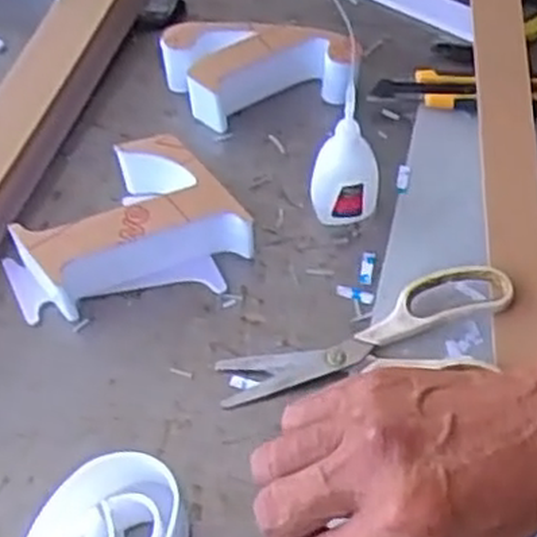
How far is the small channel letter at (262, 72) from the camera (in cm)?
63.6
